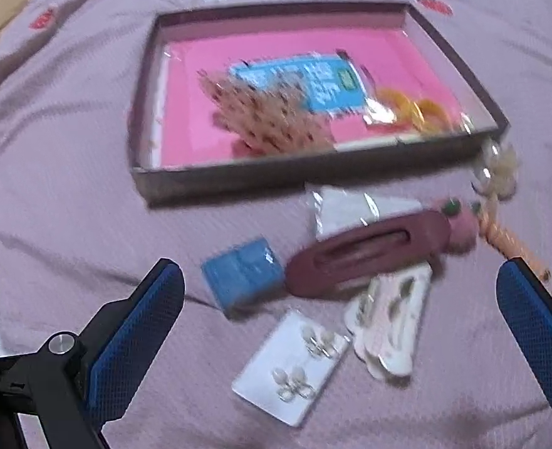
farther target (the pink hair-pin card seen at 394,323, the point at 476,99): The point at 476,99
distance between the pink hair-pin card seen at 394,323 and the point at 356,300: 34 mm
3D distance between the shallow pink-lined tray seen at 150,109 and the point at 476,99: 299 mm
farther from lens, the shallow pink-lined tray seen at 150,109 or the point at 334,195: The shallow pink-lined tray seen at 150,109
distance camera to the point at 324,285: 231 mm
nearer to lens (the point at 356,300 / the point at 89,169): The point at 356,300
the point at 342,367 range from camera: 213 mm
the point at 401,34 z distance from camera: 407 mm
